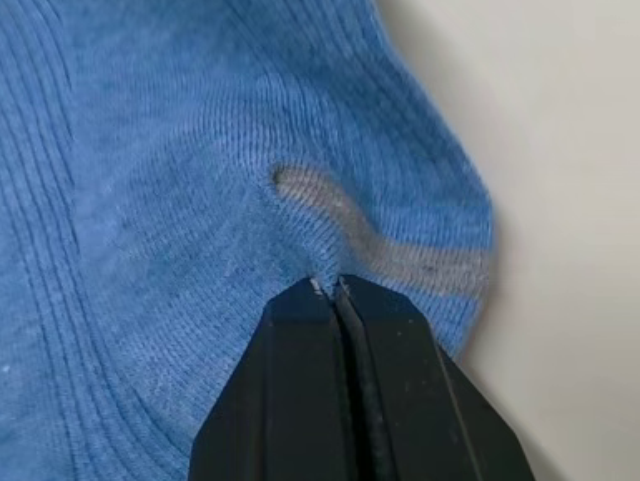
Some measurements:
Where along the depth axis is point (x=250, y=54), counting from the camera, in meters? It's about 0.119 meters away.
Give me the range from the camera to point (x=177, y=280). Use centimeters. Estimated at 10.9 centimeters.
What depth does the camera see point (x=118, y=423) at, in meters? It's 0.105 meters away.
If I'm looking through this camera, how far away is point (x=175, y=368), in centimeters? Its depth is about 10.4 centimeters.
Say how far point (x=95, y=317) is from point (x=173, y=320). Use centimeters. I'd say 1.7 centimeters.
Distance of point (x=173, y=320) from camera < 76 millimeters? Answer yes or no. No
